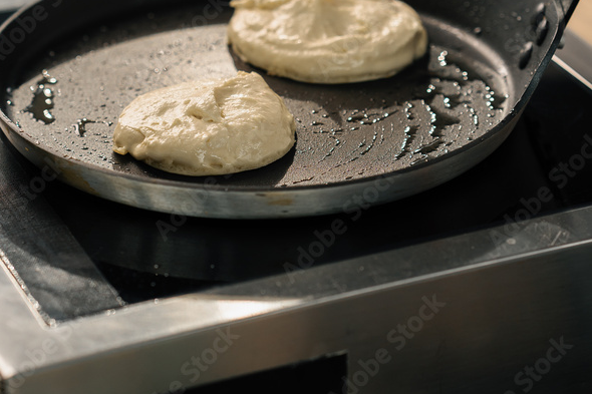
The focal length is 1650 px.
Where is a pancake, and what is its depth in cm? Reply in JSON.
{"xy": [326, 30], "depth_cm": 83.7}
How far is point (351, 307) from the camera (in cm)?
69.1
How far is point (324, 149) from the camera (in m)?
0.775
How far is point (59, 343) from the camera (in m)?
0.672
